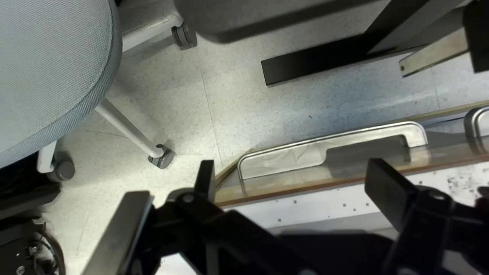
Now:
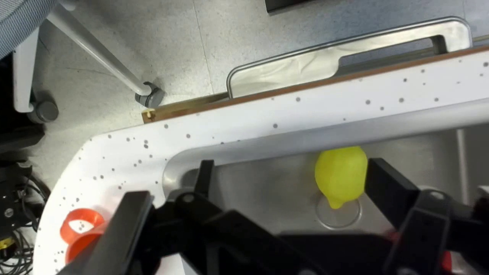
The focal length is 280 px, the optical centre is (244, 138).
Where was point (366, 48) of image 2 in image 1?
[347, 143]
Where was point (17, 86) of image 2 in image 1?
[42, 150]
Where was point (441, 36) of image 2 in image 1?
[403, 135]
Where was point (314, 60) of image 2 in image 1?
[306, 151]
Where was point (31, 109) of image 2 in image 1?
[51, 169]
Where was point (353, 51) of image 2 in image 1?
[337, 145]
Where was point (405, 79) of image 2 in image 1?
hidden
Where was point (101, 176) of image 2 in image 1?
hidden
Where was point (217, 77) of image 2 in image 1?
[223, 140]
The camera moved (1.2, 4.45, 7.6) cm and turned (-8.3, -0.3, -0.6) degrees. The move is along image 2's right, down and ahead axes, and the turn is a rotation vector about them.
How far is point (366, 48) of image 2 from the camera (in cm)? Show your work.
Same point in image 1: (347, 143)
Lens distortion: small
Without the rotation = (347, 143) rotated by (8.3, 0.3, 0.6) degrees = (350, 103)
Parallax in y = 103 - 48 = 55 px
Pixels from centre = 103 - 138 = -35 px
Depth = (focal length · move down - pixels from centre · move ahead) / parallax = (280 · 4.45 - (-35) · 7.6) / 55 = (1246 - (-266)) / 55 = 1512 / 55 = 27.5 cm
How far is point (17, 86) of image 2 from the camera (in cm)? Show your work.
Same point in image 1: (42, 150)
Lens distortion: small
Without the rotation = (42, 150) rotated by (8.3, 0.3, 0.6) degrees = (43, 107)
Parallax in x = 43 - 17 = 26 px
Pixels from centre = 43 - 244 = -201 px
Depth = (focal length · move right - pixels from centre · move ahead) / parallax = (280 · 1.2 - (-201) · 7.6) / 26 = (336 - (-1527.6)) / 26 = 1863.6 / 26 = 71.7 cm
